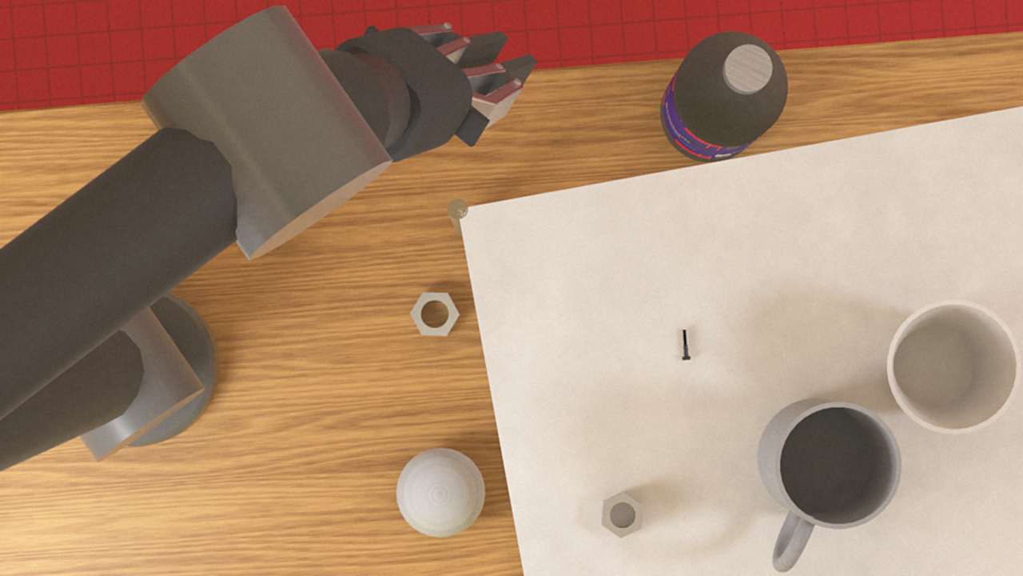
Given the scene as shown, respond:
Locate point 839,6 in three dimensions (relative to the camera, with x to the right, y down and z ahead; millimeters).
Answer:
(349, -299, 2653)

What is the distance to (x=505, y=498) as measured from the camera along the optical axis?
1.876 meters

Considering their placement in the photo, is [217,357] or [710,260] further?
[217,357]

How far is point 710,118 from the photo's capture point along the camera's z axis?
1.674 metres

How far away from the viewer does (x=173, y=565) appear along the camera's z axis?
187.4 cm

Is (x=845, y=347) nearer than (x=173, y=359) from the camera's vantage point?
Yes

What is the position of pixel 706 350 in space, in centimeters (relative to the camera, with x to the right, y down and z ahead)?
(12.6, 4.0, 161.0)

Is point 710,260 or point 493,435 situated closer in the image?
point 710,260

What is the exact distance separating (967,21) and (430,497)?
1.093 m

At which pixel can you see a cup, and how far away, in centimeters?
(953, 366), 160.6 centimeters

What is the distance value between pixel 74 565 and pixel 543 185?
1.487 feet

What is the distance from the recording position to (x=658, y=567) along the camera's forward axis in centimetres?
160.6

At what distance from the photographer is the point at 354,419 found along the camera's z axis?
187.7cm

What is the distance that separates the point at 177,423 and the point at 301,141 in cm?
62.7

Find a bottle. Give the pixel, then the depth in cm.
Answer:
(723, 97), 164.5 cm

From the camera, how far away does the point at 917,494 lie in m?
1.608

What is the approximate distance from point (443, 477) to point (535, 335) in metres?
0.239

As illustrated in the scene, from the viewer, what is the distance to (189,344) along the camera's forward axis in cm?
184.3

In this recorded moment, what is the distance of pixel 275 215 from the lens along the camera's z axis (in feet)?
4.126
